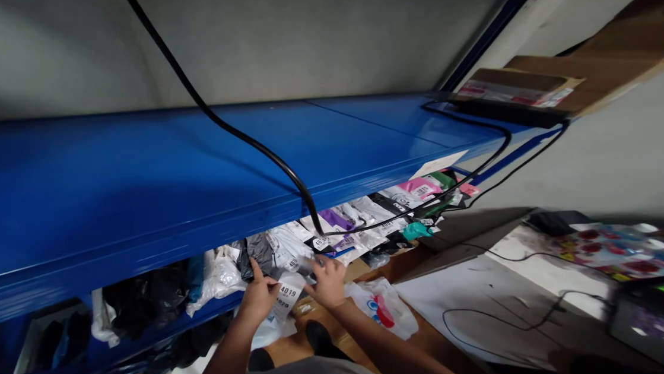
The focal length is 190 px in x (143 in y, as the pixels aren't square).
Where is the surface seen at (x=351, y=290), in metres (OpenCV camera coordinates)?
(0.125, 0.938, 1.333)

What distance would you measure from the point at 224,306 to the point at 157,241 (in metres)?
0.482

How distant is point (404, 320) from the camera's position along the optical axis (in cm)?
136.3

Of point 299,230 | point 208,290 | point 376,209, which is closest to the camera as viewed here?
point 208,290

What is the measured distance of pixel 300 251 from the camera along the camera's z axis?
0.489m

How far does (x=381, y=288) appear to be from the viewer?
145.0 centimetres

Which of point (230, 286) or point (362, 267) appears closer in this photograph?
point (230, 286)

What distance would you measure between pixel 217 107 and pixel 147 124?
16.7cm

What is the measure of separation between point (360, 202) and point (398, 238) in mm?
397

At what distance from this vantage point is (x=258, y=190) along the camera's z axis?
6.55 inches

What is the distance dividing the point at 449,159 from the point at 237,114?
0.375 meters

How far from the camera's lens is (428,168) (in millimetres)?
337

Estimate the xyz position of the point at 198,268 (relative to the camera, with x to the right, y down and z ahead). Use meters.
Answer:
(-0.311, 0.262, 0.360)

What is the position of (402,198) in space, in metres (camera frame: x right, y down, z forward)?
(0.229, 0.056, 0.783)

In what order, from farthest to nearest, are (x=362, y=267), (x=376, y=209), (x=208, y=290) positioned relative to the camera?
(x=362, y=267) > (x=376, y=209) > (x=208, y=290)

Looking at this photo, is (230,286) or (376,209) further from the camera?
(376,209)

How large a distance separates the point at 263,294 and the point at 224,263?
0.467 ft

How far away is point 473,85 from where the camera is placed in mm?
671

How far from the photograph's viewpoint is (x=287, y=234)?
1.688ft

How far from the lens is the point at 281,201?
0.522 feet

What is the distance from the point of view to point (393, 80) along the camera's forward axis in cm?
77.9

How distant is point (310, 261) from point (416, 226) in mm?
743

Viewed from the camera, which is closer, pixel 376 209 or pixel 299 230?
pixel 299 230
